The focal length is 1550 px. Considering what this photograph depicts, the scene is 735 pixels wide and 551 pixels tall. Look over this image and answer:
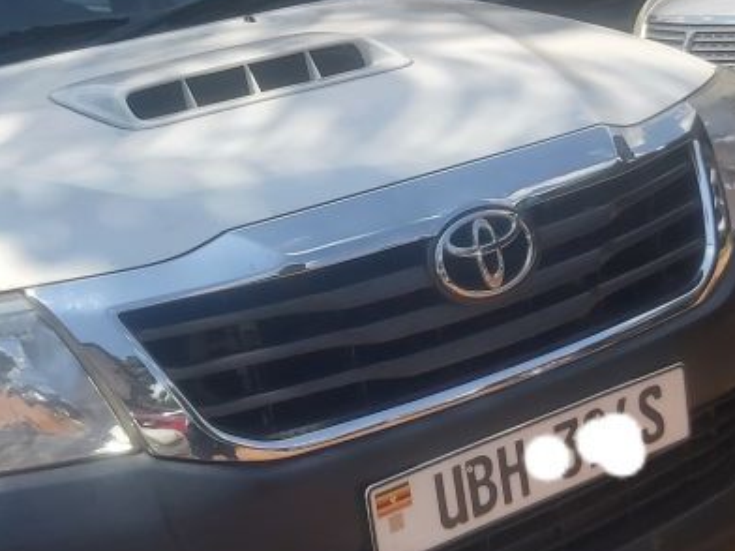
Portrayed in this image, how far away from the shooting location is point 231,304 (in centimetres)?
217

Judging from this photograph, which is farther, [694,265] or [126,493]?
[694,265]

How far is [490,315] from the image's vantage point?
2.36 meters

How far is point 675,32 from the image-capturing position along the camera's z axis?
6.80 meters

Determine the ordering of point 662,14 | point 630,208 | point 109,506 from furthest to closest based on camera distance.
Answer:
point 662,14, point 630,208, point 109,506

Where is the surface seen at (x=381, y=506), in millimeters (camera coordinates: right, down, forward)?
(20, 331, 2238)

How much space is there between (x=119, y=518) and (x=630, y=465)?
849mm

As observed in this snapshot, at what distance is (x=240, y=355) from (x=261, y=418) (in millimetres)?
95

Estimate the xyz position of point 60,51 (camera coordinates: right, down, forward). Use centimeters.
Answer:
(-66, -48, 327)

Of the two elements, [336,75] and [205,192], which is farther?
[336,75]

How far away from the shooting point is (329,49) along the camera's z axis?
9.52 feet

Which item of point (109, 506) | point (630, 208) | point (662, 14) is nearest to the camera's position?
point (109, 506)

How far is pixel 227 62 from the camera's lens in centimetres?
282

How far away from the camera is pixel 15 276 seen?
2.17 m

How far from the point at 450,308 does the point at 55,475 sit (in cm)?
63

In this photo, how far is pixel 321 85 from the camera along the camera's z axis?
9.04ft

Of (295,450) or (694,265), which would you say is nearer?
(295,450)

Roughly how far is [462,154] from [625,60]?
60 cm

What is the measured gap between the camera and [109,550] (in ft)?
6.81

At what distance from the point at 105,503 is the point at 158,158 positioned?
2.05 feet

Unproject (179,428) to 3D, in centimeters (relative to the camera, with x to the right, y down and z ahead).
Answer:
(-26, 21, 212)

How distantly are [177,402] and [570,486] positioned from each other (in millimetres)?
670

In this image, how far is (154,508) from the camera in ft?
6.89
